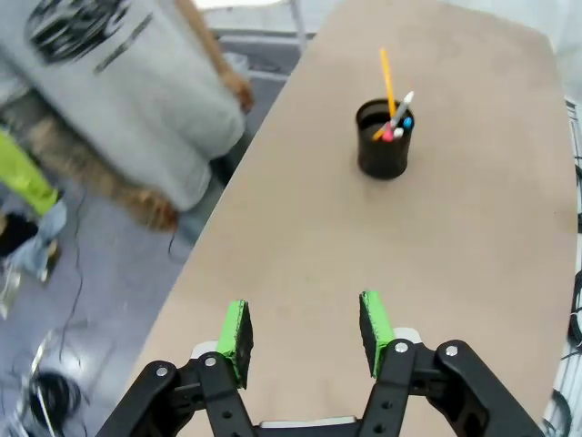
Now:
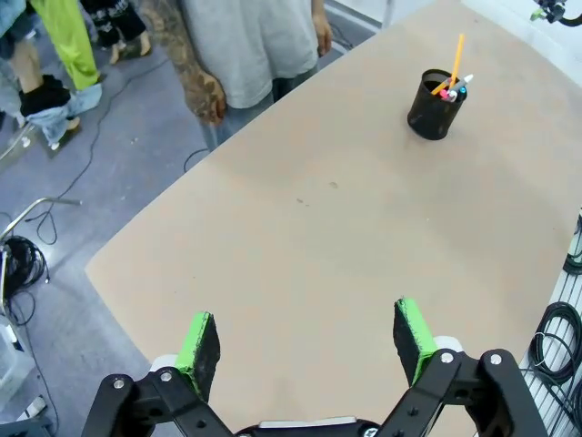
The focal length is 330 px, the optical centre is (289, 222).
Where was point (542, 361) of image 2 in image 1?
[581, 340]
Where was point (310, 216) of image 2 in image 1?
[294, 322]
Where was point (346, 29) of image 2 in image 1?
[268, 52]
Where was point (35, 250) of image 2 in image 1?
[65, 378]
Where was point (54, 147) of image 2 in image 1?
[43, 277]
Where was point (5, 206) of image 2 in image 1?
[22, 346]
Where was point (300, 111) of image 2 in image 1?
[244, 204]
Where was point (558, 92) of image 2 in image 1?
[505, 44]
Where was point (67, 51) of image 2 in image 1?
[17, 181]
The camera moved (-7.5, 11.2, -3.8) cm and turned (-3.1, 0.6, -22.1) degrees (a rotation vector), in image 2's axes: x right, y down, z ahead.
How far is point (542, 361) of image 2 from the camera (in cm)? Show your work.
Match in image 1: (581, 340)
Lens distortion: too large to triangulate
Estimated depth: about 47.2 cm
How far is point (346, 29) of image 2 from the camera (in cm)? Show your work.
Match in image 1: (268, 52)
Lens distortion: too large to triangulate
Estimated depth: about 204.4 cm
